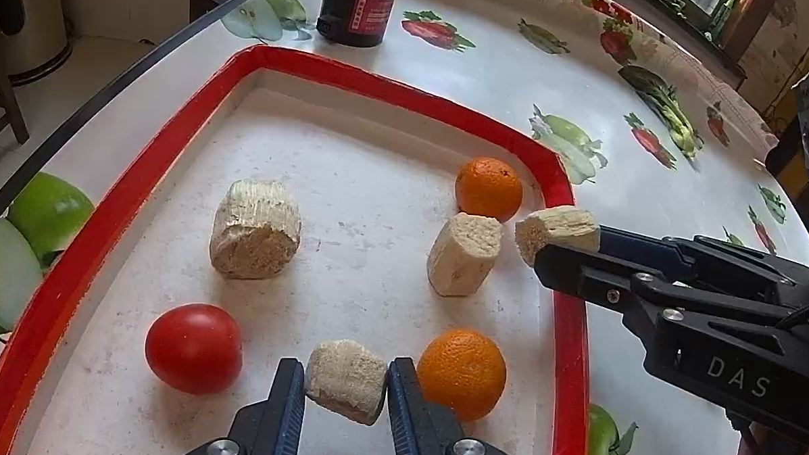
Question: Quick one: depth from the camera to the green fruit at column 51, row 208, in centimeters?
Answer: 15.4

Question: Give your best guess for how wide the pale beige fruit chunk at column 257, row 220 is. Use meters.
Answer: 0.033

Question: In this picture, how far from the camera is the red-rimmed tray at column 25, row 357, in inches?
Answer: 4.4

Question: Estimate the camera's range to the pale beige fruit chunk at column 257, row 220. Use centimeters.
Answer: 15.1

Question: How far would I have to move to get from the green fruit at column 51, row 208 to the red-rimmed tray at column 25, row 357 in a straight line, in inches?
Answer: 2.9

